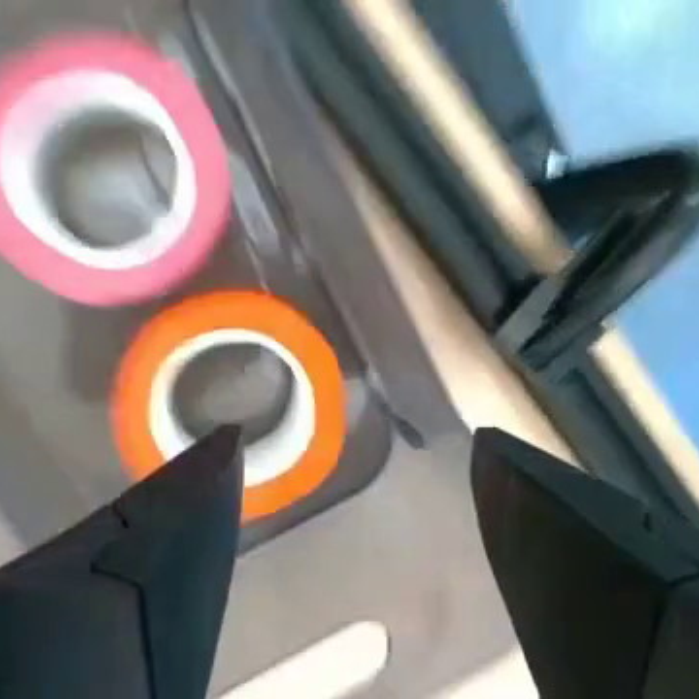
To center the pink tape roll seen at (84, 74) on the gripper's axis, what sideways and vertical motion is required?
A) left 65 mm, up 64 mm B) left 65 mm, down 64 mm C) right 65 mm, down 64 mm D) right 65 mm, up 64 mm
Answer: A
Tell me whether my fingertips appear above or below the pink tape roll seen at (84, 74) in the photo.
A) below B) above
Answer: A
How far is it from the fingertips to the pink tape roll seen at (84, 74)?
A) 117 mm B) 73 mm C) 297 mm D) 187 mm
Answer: A
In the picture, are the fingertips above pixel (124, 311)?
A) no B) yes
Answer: A
